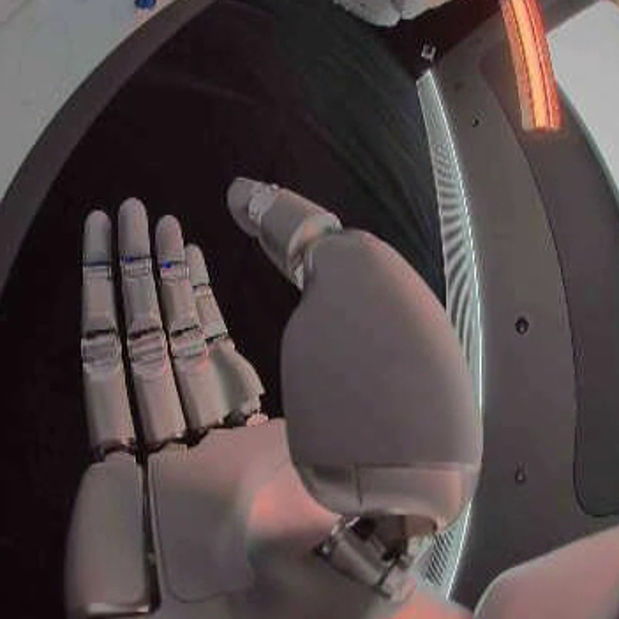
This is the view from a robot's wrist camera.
What depth does the camera see the surface at [85, 94] at? Reply in plain English. The surface at [85, 94] lies at roughly 13.5 cm from the camera.
From the camera, how far is the surface at [113, 64]? Reply in plain English. In camera coordinates, the surface at [113, 64] has a depth of 15.4 cm.
how far between the surface at [82, 141] and the surface at [448, 71]
Reply in plain English. The straight-line distance between the surface at [82, 141] and the surface at [448, 71] is 326.4 cm.
Calculate the distance from the surface at [113, 64] to the surface at [85, 94]. Reply in plain English. The actual distance between the surface at [113, 64] and the surface at [85, 94] is close to 5.3 cm.
Along the viewing direction, how far away is the surface at [82, 141]? Reply in plain English. The photo places the surface at [82, 141] at a depth of 17.0 cm.
